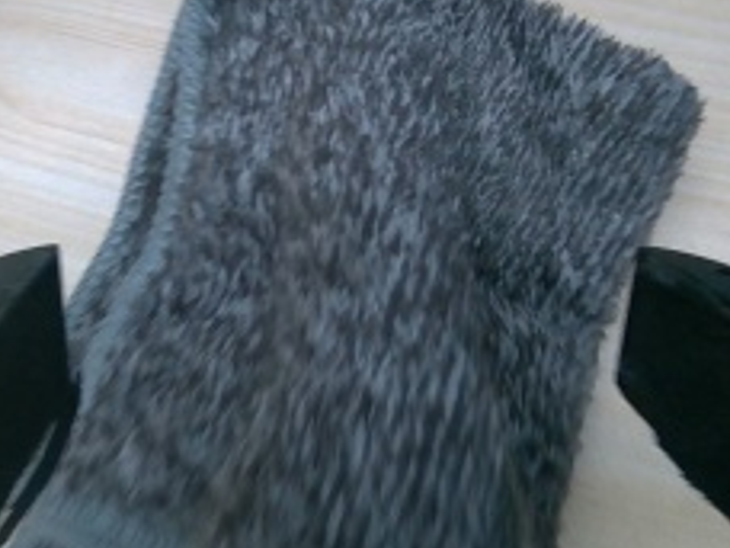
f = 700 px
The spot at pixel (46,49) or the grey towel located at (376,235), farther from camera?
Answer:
the spot at pixel (46,49)
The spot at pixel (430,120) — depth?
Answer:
about 12.9 cm
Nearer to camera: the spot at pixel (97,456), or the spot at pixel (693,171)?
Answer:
the spot at pixel (97,456)
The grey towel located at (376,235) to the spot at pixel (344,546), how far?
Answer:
about 4.8 cm
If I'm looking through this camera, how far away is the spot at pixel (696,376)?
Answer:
about 8.5 cm
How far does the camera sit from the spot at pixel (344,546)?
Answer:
about 9.3 cm
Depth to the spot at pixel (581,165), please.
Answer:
about 15.2 cm
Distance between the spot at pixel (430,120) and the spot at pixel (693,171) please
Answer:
about 8.4 cm
